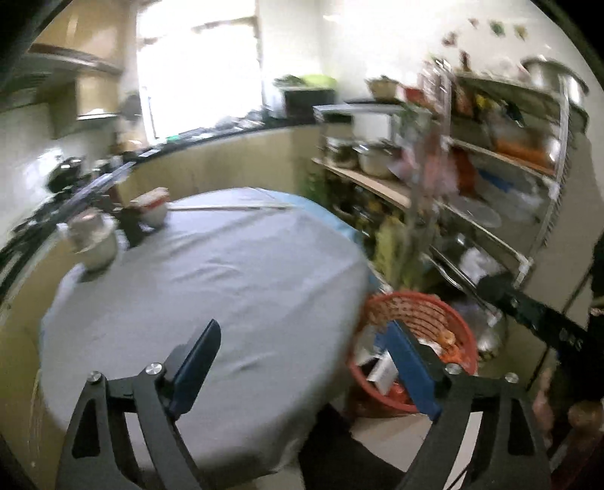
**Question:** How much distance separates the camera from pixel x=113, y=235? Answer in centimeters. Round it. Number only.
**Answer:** 50

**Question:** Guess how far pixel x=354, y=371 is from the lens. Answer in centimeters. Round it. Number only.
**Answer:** 32

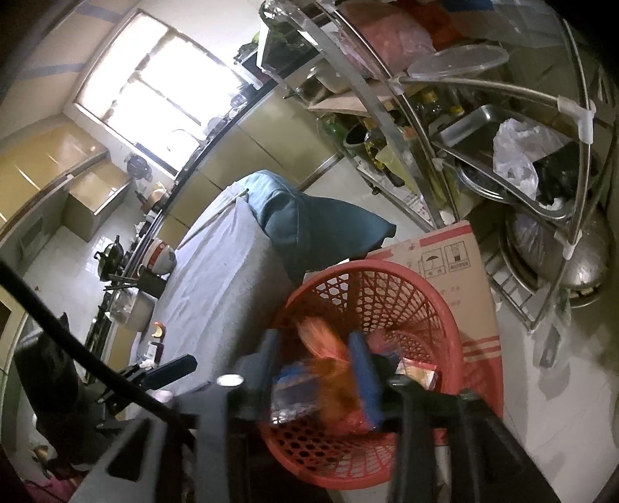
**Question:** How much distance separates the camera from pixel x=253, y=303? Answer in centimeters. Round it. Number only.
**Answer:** 28

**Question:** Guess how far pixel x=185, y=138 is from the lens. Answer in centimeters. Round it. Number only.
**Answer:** 174

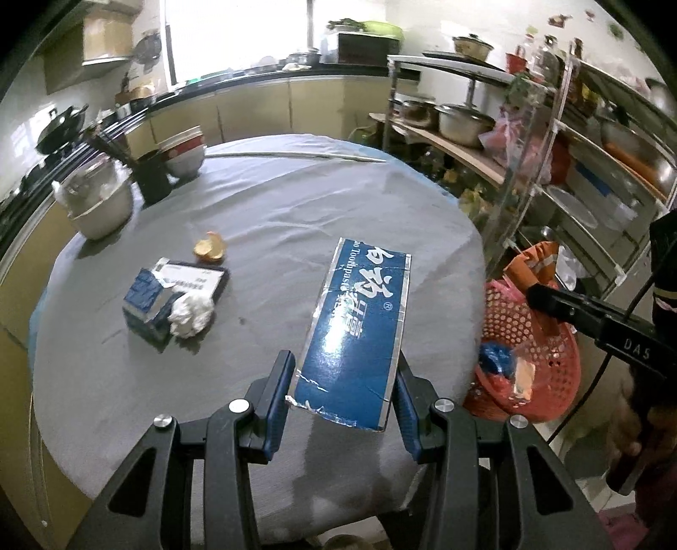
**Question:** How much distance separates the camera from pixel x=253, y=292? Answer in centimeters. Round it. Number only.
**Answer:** 29

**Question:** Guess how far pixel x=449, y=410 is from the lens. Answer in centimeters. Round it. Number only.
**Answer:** 7

